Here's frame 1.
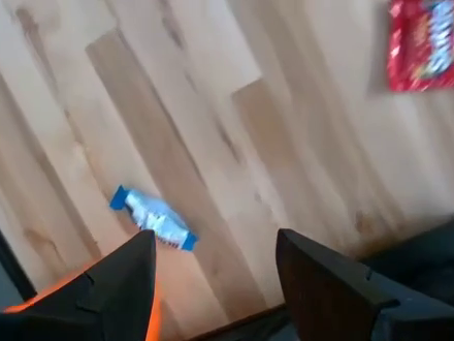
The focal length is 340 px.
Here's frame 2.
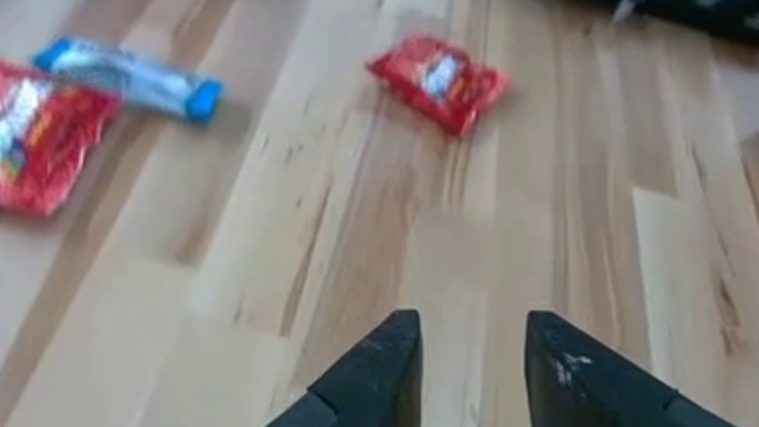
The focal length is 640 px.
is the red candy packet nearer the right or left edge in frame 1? right
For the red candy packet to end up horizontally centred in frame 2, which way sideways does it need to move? right
